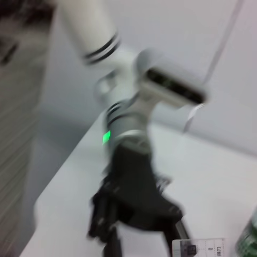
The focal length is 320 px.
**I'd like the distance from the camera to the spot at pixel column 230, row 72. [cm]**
74.9 cm.

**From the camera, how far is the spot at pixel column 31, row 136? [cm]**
217.4 cm.

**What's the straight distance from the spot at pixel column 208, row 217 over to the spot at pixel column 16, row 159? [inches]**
62.1 in.

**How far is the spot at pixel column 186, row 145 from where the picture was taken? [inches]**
30.1 in.

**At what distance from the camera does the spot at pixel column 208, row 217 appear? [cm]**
55.0 cm.

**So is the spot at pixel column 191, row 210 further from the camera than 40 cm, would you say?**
Yes.

